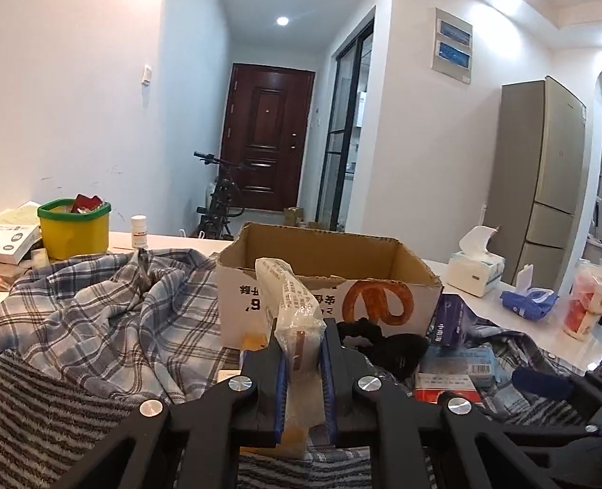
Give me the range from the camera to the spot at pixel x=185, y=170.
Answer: 7.2 feet
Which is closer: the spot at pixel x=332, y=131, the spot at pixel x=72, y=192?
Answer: the spot at pixel x=72, y=192
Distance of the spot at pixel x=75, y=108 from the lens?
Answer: 2.1 feet
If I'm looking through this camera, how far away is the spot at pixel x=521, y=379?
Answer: 0.5 feet
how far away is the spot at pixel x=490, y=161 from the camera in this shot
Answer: 5.6 feet
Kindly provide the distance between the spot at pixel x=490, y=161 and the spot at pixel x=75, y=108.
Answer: 7.6 feet
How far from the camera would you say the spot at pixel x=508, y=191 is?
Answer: 5.1 feet
